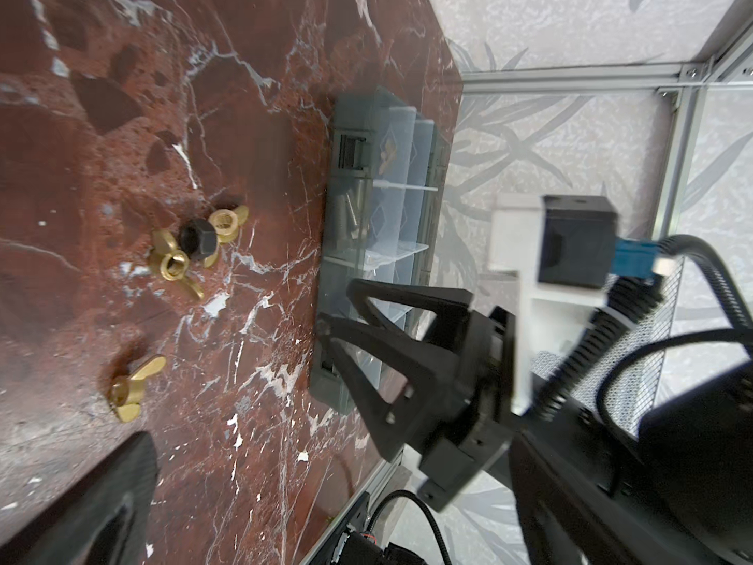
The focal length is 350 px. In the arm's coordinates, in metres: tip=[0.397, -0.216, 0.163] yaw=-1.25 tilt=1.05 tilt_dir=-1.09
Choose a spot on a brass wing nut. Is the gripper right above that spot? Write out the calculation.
Brass wing nut: at (128, 387)
Where the gripper would land: (65, 315)
Error right in the image ≈ 0.014 m
Error up in the image ≈ -0.043 m
Image right, in the arm's axes = (cos(yaw), sin(yaw)) = (cos(-1.25), sin(-1.25)) = (0.315, -0.949)
Image up, in the arm's axes = (-sin(yaw), cos(yaw)) = (0.949, 0.315)
Move = error right × image right + error up × image up = 0.014 × (0.315, -0.949) + (-0.043) × (0.949, 0.315) = (-0.036, -0.027) m
New position = tip + move = (0.397, -0.216) + (-0.036, -0.027) = (0.361, -0.243) m
Distance to move = √((-0.036)² + (-0.027)²) = 0.045 m
Lined up (within 0.02 m)? 0.045 ≥ 0.02, so no
